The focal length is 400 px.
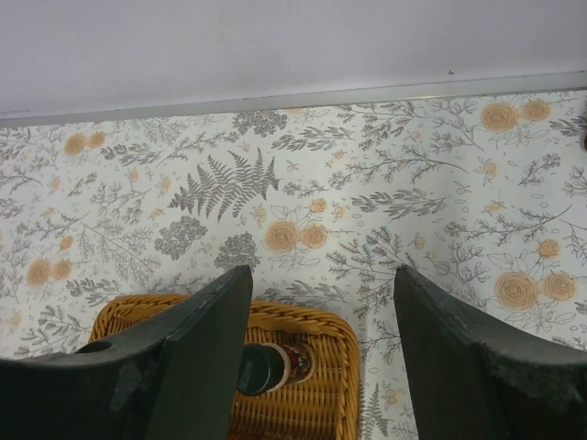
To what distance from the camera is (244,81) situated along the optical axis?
0.550 metres

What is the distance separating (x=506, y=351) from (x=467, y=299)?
0.362 metres

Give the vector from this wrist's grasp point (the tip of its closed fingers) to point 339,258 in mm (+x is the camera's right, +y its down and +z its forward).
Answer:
(43, 24, 301)

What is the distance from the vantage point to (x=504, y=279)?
0.388 metres

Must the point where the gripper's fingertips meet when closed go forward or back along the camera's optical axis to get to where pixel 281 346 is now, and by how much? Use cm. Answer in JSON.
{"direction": "forward", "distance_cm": 21.3}

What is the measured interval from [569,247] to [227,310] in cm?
39.6

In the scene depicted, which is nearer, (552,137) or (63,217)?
(552,137)

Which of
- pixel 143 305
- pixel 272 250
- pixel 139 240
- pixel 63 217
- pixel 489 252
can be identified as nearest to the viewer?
pixel 489 252

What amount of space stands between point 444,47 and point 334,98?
0.149 m

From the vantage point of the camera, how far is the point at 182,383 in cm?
8.2

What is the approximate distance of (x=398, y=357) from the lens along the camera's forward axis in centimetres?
39.6

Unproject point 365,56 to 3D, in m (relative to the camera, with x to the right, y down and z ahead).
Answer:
(0.087, -0.198, 0.475)

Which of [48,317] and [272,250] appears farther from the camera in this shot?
[48,317]

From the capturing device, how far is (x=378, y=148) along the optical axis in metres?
0.480

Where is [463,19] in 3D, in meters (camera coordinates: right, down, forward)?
(0.180, -0.212, 0.406)

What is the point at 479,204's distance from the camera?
420mm

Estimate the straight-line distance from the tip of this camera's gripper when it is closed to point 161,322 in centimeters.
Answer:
6.8

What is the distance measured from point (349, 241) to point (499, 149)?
199 millimetres

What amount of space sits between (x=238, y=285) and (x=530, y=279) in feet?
1.187

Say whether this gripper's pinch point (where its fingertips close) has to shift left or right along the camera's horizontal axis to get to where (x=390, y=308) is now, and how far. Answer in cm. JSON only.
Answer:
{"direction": "right", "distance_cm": 9.3}

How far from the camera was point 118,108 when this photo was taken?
25.21 inches

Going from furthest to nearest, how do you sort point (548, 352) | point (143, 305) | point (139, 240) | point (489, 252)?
point (139, 240) > point (143, 305) > point (489, 252) > point (548, 352)

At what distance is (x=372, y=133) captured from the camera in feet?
1.607

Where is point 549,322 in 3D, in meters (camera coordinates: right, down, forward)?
(0.248, 0.099, 0.363)

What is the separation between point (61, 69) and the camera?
1.897 ft

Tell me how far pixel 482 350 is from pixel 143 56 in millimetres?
565

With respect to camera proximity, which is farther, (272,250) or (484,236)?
(272,250)
